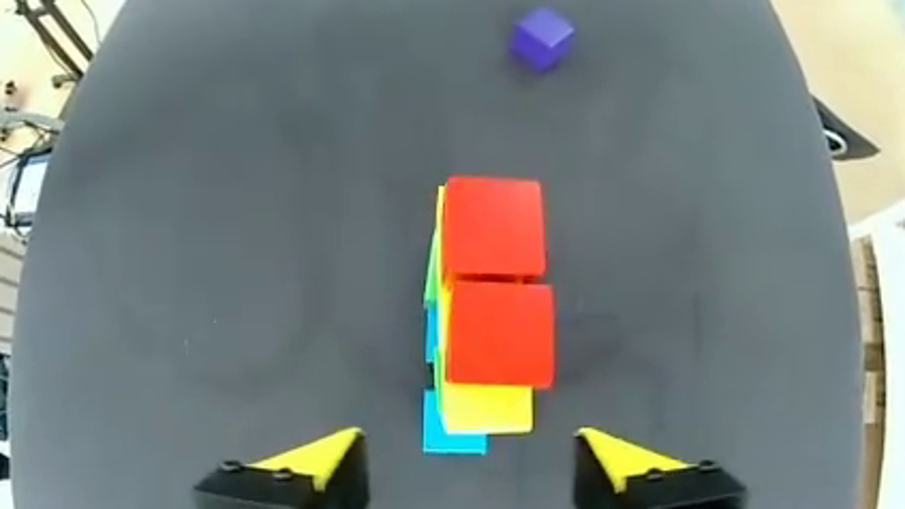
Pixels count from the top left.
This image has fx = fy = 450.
Q: Grasp planning: width of the red cube seen at [499, 319]? Use centimeters. A rough figure will do.
A: To grasp the red cube seen at [499, 319], the gripper must open about 3 cm.
Q: What's the depth to the red cube seen at [499, 319]? Use centimeters. A rough figure will do.
A: The estimated depth of the red cube seen at [499, 319] from the camera is 13 cm.
Q: What depth does the camera see the purple cube seen at [542, 37] at? Use centimeters. A rough figure will do.
A: From where the picture was taken, the purple cube seen at [542, 37] is about 27 cm away.
